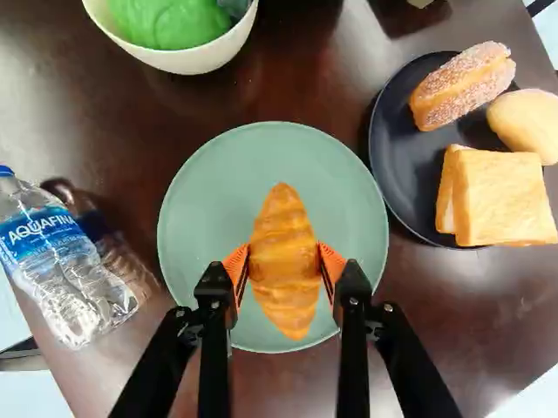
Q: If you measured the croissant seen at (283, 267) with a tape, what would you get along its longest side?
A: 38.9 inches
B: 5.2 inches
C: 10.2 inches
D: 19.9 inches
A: B
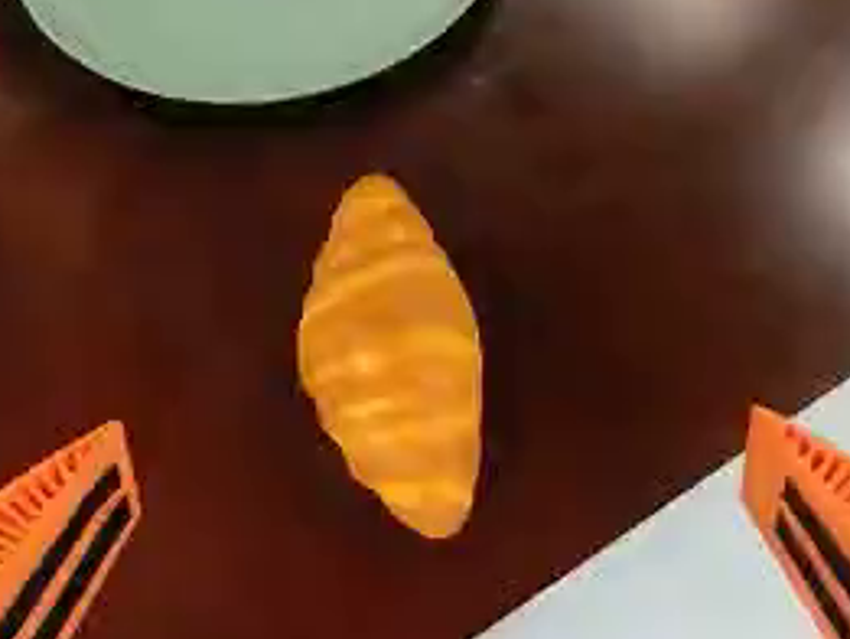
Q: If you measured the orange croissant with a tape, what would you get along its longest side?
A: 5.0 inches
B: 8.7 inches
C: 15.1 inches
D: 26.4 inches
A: A
